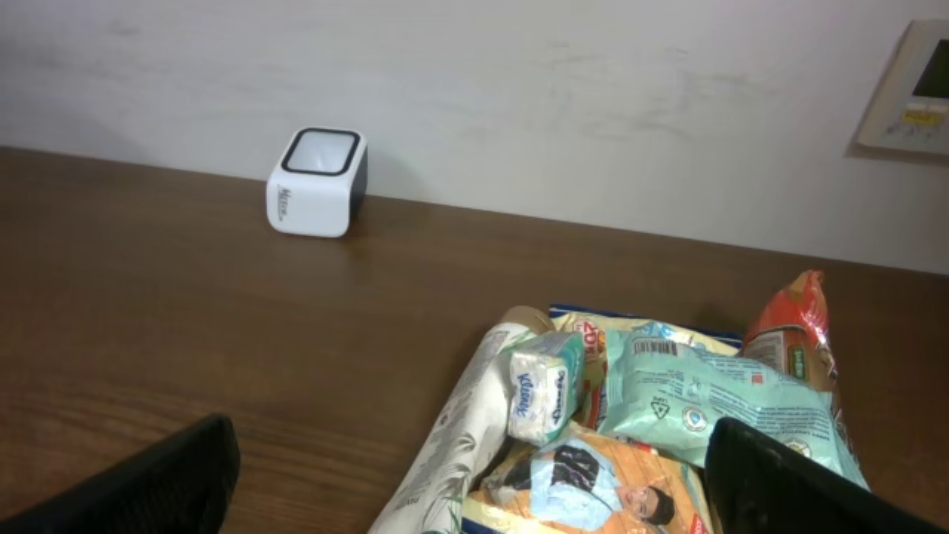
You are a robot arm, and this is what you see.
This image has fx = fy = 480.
Q: Determine the left-right offset of the teal packet at (679,386) from the fingertips. I need it in cm.
A: Right 10.9 centimeters
Q: Are the gripper and the snack bag at (544,356) aligned to within 4 centimeters?
A: No
Q: Would the hand remain short of the teal packet at (679,386) following a 20 centimeters forward move along its axis?
A: No
Q: How far to go forward till I'm level with the snack bag at (544,356)? I need it in cm.
A: 14.8 centimeters
